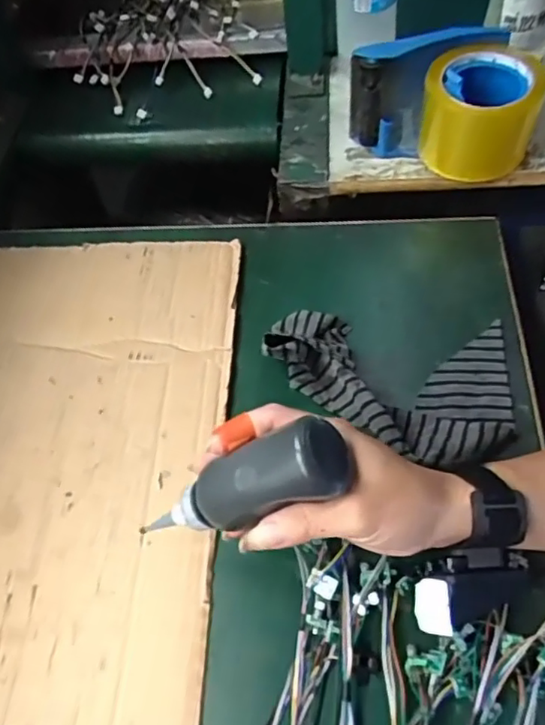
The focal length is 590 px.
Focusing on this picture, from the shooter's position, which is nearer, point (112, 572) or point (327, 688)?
point (327, 688)

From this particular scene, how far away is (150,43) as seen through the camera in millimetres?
690

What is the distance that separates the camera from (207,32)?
697 millimetres

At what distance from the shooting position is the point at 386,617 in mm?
383

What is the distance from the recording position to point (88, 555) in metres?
0.42

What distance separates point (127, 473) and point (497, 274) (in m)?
0.37

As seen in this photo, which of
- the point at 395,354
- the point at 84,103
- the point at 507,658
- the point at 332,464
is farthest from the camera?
the point at 84,103

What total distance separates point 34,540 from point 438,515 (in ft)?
0.95

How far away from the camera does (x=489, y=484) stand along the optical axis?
350mm

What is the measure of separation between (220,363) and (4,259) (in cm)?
26.4

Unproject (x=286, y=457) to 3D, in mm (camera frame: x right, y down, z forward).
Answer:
(7, 51, 312)

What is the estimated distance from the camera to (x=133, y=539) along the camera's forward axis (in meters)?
0.42

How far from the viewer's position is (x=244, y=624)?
0.69m

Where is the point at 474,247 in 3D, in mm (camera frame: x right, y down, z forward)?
(192, -110, 565)

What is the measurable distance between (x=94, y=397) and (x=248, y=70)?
1.432 ft

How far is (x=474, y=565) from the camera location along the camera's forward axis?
35.5 centimetres

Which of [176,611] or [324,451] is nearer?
[324,451]

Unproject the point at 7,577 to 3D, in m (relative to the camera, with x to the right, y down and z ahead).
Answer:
(-0.190, 0.154, 0.418)

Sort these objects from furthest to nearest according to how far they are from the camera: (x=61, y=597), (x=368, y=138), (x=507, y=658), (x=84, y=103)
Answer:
(x=84, y=103) → (x=368, y=138) → (x=61, y=597) → (x=507, y=658)

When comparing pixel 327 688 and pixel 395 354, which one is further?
pixel 395 354

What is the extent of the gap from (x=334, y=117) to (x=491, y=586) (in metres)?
0.49

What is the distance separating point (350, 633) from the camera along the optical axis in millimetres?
377

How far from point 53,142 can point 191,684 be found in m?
0.60
